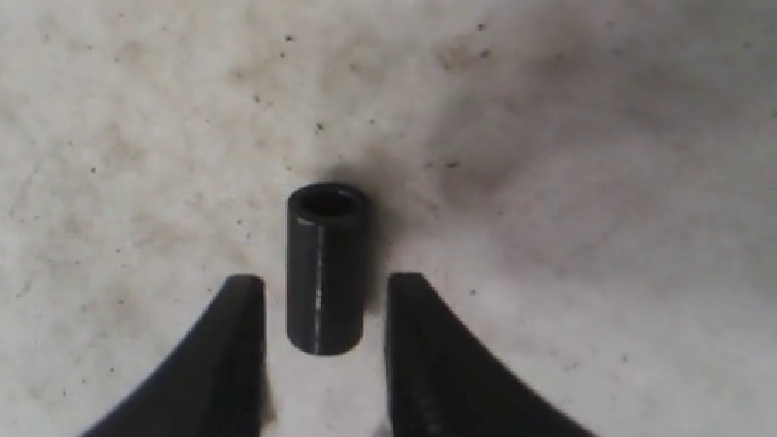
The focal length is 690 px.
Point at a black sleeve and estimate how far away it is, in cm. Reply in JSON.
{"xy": [327, 267], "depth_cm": 14.5}
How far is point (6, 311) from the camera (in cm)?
23.2
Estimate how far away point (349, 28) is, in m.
0.137
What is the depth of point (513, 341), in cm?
14.7
